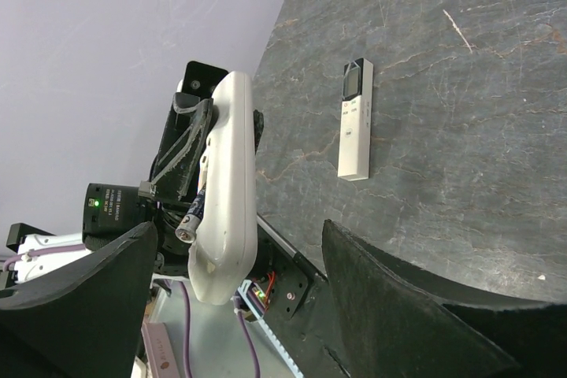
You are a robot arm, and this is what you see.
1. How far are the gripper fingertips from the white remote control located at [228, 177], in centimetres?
2.3
